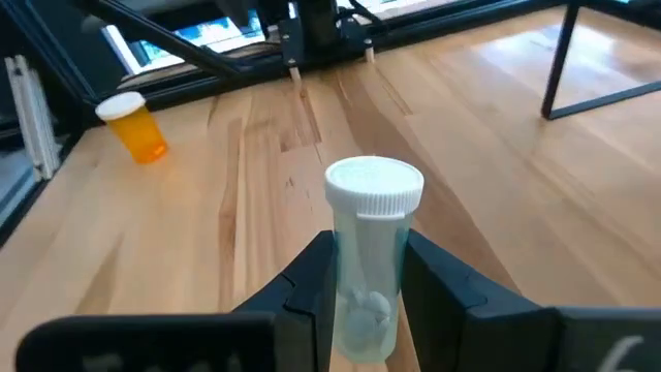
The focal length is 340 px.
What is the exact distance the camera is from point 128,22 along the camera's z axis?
395 millimetres

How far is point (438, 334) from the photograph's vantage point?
0.231 ft

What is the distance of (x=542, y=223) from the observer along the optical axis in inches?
8.76

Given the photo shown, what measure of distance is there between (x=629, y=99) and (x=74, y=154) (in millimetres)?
606

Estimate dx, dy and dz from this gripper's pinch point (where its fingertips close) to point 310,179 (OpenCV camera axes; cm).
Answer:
(-3.4, -2.5, 19.1)

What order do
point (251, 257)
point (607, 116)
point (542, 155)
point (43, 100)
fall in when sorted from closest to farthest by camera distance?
point (251, 257) → point (542, 155) → point (607, 116) → point (43, 100)

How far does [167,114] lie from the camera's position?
17.70 inches

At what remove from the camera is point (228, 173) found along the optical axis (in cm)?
32.9

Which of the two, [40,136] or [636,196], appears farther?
[40,136]

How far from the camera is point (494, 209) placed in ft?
0.783

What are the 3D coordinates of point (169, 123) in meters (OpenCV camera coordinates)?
(-0.216, -0.081, 0.430)

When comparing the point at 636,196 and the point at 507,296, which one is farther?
the point at 636,196

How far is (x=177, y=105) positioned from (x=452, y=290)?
485 mm

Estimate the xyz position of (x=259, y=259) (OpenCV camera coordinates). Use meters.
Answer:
(-0.056, 0.053, 0.244)

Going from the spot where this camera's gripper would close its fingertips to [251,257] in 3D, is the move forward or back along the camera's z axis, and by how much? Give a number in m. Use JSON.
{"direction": "forward", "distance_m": 0.137}

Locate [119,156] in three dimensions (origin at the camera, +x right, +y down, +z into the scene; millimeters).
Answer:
(-256, -35, 391)

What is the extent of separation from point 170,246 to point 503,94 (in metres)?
0.346

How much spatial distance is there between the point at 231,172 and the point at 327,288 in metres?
0.274

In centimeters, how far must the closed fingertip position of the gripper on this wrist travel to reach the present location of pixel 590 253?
17.1

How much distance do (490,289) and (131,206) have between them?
33.8cm

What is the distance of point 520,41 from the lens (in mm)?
423

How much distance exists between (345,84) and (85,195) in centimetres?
31.5

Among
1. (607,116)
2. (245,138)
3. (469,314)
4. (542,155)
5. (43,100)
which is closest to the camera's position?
(469,314)

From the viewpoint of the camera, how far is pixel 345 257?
0.095 metres

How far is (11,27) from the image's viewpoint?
373 millimetres

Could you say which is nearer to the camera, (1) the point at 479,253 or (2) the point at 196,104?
(1) the point at 479,253

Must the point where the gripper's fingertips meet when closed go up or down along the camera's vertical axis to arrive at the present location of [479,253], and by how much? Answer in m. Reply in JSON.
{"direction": "down", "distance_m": 0.025}
